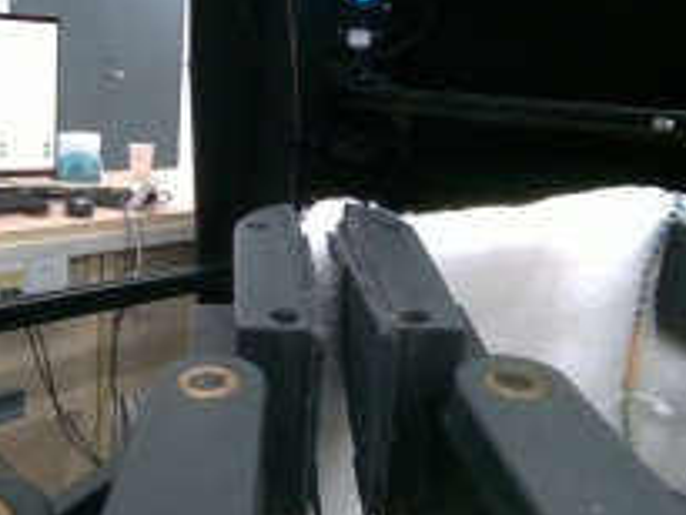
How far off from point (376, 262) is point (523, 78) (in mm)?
1127

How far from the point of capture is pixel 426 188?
132.0 cm

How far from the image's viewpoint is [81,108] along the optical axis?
4473 millimetres

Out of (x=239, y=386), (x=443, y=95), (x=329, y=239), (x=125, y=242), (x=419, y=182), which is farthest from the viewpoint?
(x=125, y=242)

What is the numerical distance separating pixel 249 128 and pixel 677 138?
2.202 feet

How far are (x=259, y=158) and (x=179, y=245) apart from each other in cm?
37.1

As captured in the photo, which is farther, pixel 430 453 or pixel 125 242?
pixel 125 242

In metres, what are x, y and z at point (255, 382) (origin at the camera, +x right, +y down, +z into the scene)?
(-0.009, 0.012, 0.071)

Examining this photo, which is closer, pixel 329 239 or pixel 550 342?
pixel 329 239

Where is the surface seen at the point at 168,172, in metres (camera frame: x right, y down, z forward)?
(-0.493, -0.241, 1.999)

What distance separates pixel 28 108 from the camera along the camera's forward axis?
1.554m

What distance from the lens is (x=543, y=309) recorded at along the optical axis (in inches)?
6.15

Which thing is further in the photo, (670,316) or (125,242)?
(125,242)

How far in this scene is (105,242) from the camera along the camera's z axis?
143.8 cm

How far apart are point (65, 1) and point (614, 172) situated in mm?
3992

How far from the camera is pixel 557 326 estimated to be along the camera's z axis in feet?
0.522

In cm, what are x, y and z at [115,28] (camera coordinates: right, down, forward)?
(-147.1, -148.4, 449.4)

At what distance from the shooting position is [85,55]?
4.400m

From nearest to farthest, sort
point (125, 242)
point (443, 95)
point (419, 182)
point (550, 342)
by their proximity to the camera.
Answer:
point (550, 342) < point (443, 95) < point (419, 182) < point (125, 242)

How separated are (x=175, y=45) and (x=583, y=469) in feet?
16.852

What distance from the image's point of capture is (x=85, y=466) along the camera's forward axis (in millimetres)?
1547

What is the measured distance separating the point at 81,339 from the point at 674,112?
1128 mm

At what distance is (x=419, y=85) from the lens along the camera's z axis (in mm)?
1272
